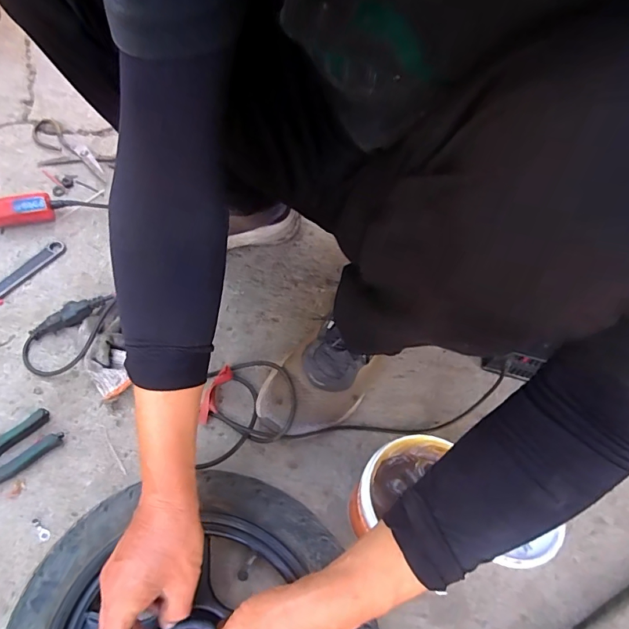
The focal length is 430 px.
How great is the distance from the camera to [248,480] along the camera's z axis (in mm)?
439

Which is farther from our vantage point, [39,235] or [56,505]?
[39,235]

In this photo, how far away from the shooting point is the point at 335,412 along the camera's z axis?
521 millimetres

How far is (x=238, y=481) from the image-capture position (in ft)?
1.431

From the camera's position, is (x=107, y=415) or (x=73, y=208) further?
(x=73, y=208)

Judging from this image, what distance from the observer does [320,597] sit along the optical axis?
0.284m

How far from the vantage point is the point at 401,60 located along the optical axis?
276 millimetres

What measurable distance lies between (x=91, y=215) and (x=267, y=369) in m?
0.405

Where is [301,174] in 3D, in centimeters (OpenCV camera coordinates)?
(-1.9, -14.5, 49.2)

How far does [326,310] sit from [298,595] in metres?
0.426

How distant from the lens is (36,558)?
405 mm

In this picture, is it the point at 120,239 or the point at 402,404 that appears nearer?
the point at 120,239

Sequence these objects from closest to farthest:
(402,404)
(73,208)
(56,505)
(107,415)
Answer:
(56,505)
(107,415)
(402,404)
(73,208)

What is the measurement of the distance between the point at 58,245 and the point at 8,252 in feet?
0.242

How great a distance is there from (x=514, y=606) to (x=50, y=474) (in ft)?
1.789

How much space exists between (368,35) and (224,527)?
1.393ft

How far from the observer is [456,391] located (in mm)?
607

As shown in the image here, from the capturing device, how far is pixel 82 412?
1.652ft

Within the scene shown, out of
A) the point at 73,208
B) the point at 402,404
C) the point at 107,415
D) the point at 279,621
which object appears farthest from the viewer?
the point at 73,208

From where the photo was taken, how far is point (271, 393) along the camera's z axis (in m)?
0.522

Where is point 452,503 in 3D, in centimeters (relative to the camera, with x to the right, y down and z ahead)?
(8.9, 12.8, 28.6)

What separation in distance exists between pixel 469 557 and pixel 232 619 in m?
0.180

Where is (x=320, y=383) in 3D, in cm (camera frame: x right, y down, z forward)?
(0.4, 8.8, 51.7)
